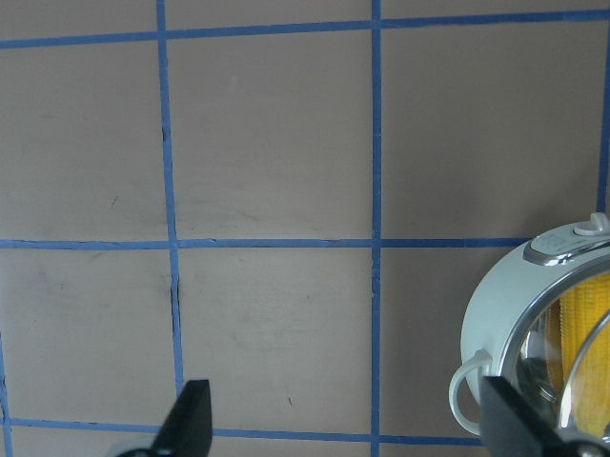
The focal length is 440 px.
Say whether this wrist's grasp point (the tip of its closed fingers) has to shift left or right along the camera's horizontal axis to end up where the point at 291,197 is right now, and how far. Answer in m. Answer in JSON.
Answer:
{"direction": "left", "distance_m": 0.033}

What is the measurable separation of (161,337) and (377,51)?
0.42 meters

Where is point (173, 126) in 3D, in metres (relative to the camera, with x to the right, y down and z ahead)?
(-0.157, -0.118, 0.511)

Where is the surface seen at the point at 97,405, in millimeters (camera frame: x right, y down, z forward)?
(-271, 228, 563)

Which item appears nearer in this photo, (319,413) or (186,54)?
(186,54)

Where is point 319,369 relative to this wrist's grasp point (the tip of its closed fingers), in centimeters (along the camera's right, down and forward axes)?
(0.1, 11.2, 36.8)

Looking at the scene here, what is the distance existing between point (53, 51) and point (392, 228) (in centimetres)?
44.4

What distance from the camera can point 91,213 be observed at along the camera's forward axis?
53.3 centimetres

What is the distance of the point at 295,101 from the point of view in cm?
49.3

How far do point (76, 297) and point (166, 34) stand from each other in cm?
33.5

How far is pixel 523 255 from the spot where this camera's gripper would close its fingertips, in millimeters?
327

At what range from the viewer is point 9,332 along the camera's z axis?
0.56m

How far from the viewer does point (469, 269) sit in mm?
498

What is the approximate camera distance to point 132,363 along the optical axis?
0.55 metres

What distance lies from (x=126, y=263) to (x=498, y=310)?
419 mm

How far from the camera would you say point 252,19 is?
48.7 centimetres

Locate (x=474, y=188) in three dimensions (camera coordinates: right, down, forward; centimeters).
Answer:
(18.2, -4.4, 48.7)

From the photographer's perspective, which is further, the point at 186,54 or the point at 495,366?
the point at 186,54

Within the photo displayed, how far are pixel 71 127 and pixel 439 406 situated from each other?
1.794 feet

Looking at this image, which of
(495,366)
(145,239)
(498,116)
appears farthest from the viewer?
(145,239)

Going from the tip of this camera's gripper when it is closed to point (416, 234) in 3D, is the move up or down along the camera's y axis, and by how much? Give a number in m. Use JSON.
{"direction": "up", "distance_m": 0.051}

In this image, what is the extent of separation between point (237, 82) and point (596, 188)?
40.9 centimetres

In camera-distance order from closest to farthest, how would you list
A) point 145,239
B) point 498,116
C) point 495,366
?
point 495,366 < point 498,116 < point 145,239

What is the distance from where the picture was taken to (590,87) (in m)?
0.46

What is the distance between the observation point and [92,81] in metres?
0.51

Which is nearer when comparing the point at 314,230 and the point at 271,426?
the point at 314,230

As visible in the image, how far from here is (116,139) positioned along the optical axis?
1.703 feet
